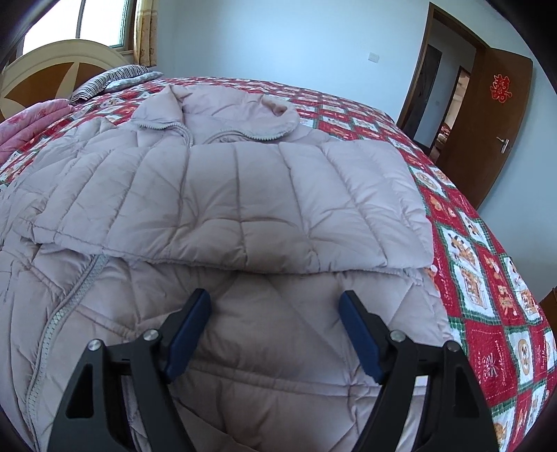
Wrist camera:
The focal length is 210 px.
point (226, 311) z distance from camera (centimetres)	10
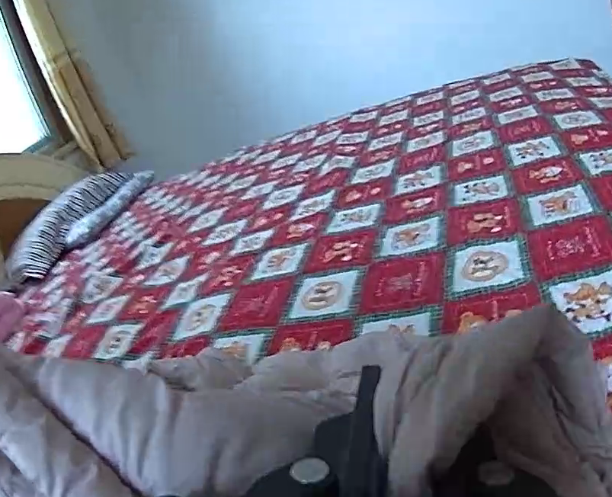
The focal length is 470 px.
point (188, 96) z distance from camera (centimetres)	246
